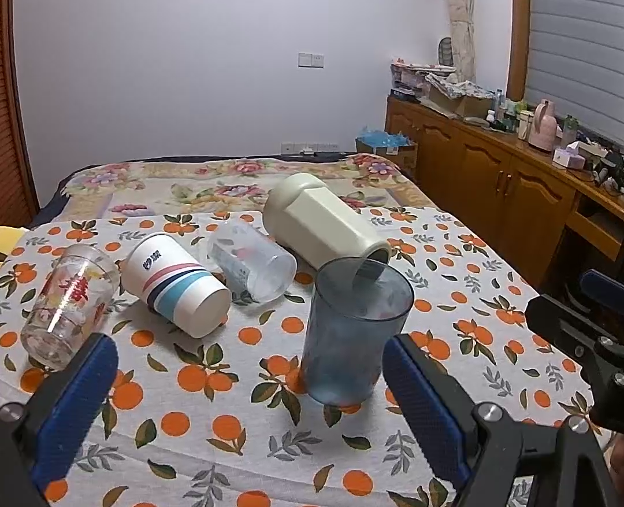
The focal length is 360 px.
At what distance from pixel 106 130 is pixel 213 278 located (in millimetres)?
2101

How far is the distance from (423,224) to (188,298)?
39.8 centimetres

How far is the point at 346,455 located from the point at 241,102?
2.173 metres

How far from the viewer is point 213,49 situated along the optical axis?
180.7 cm

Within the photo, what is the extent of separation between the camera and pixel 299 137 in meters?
2.305

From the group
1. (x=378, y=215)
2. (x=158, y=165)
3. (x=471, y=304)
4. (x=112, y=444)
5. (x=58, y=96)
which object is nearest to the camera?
(x=112, y=444)

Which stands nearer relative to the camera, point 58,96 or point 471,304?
point 471,304

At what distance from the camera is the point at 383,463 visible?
0.713ft

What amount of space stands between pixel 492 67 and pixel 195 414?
7.791 ft

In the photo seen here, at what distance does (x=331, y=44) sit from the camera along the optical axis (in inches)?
79.08

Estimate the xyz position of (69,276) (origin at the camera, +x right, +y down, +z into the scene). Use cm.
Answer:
(-20.0, 2.1, 24.5)

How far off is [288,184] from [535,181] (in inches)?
54.32

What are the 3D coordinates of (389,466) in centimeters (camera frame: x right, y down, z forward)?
(6.0, 14.9, 21.6)

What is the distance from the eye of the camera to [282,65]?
1995 mm

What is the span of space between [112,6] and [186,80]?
68.1 cm

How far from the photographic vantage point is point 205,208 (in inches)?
42.40

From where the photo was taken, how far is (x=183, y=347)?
11.10 inches

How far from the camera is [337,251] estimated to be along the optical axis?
13.52 inches

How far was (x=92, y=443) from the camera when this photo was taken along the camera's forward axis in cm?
18.5

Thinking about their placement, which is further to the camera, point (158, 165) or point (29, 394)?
point (158, 165)

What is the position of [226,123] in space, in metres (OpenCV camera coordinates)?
(-0.526, -0.825, 2.093)

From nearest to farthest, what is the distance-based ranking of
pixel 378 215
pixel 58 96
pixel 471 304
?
pixel 471 304
pixel 378 215
pixel 58 96

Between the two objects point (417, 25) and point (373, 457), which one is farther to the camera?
point (417, 25)
